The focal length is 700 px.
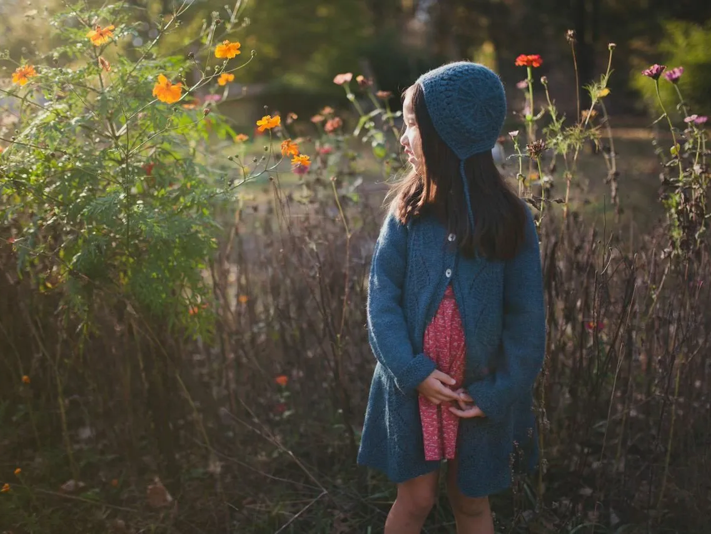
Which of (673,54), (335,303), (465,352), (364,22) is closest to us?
(465,352)

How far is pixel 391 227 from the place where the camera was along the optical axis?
1.90 m

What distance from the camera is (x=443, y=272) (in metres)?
1.82

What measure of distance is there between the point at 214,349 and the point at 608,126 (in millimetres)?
2008

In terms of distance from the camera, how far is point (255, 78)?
61.3 ft

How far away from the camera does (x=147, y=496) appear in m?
2.59

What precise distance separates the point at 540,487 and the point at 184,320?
1237 mm

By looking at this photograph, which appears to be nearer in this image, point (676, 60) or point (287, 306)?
point (287, 306)

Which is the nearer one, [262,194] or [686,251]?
[686,251]

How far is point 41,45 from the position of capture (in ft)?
9.26

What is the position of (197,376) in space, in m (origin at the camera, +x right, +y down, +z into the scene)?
(-0.65, 0.45, 2.92)

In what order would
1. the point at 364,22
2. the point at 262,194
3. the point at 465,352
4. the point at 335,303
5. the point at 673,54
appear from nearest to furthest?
1. the point at 465,352
2. the point at 335,303
3. the point at 262,194
4. the point at 673,54
5. the point at 364,22

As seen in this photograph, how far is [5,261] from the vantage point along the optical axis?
267 cm

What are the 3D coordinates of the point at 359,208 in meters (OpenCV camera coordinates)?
(0.02, -0.29, 3.49)

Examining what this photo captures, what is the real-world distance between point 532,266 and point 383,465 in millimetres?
691

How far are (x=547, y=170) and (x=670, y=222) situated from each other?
587 mm

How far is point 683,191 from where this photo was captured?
2.19 m

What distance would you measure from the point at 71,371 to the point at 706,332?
7.87ft

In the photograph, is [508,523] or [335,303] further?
[335,303]

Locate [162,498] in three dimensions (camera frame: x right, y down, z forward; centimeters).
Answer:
(-70, 84, 255)

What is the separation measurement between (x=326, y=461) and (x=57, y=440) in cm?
112

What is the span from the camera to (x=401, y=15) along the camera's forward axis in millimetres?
21520

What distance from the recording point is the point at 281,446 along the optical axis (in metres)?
2.34
